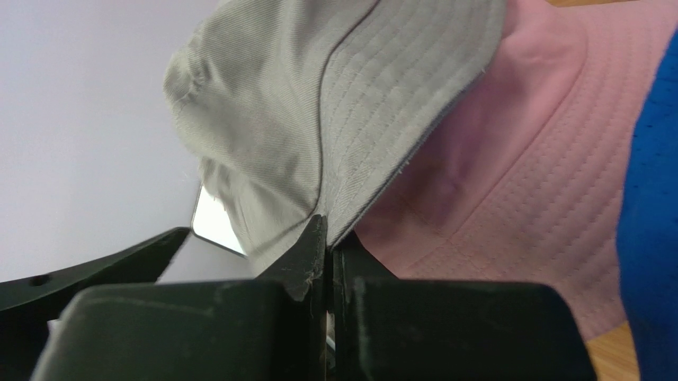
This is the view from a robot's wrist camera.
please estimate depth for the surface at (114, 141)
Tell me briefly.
Maybe 584 millimetres.
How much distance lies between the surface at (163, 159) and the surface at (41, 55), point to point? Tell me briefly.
231 millimetres or so.
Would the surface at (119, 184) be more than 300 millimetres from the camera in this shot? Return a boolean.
True
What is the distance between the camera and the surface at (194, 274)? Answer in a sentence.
I'd estimate 664 millimetres.
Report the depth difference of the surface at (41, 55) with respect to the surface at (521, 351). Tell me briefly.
Roughly 496 millimetres.
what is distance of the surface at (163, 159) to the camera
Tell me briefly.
Looks like 623 millimetres.
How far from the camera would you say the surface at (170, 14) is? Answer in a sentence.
Its depth is about 599 millimetres.
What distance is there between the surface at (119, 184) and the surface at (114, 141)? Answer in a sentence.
It comes to 76 millimetres.
